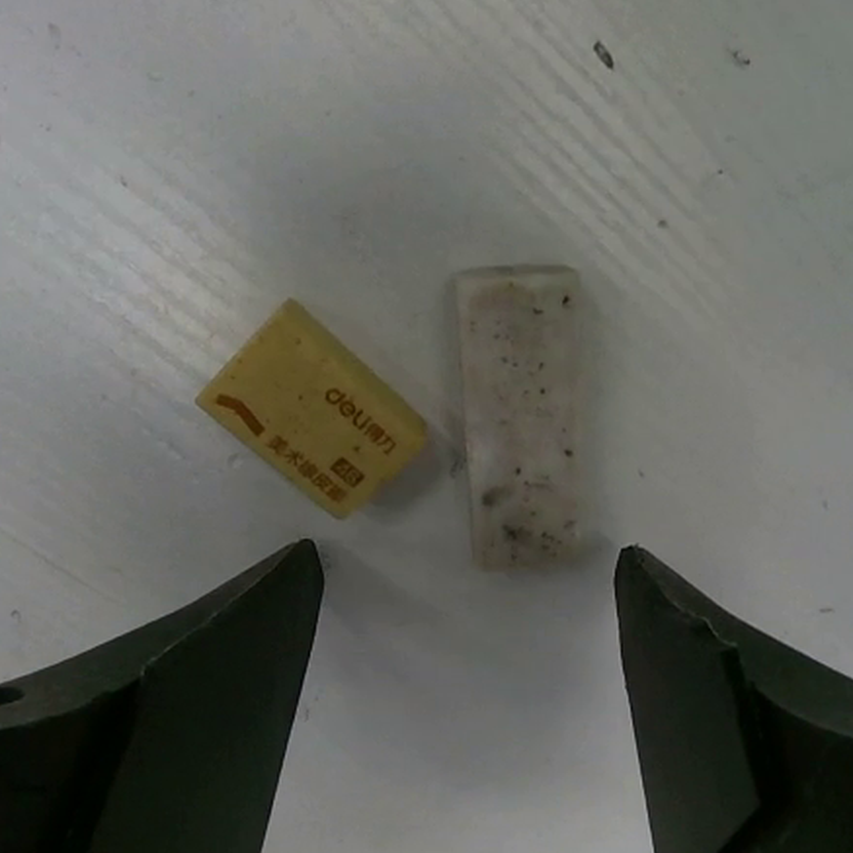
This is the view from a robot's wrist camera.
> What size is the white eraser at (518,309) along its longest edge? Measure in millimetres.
It measures roughly 54 mm.
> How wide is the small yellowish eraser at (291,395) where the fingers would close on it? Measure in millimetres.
I'd put it at 31 mm.
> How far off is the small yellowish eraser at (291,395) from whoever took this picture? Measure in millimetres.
Estimated at 124 mm.
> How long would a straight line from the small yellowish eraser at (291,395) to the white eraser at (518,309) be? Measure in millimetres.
Roughly 39 mm.
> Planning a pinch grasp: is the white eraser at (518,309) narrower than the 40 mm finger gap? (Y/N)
Y
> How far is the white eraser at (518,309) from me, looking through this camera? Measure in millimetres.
The depth is 123 mm.
